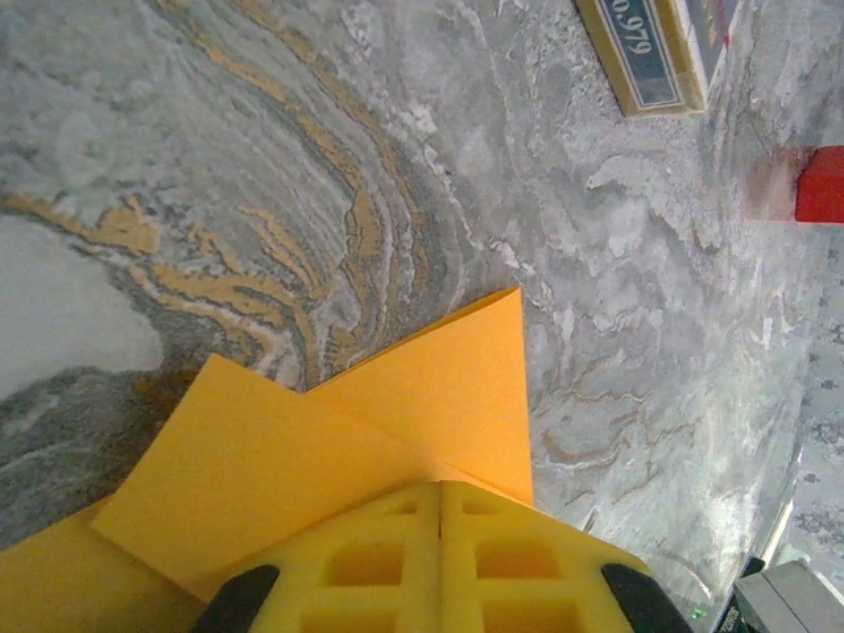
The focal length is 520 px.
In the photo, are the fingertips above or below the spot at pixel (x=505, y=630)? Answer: above
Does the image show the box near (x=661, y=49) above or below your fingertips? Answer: above
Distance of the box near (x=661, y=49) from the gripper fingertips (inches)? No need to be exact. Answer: approx. 4 in
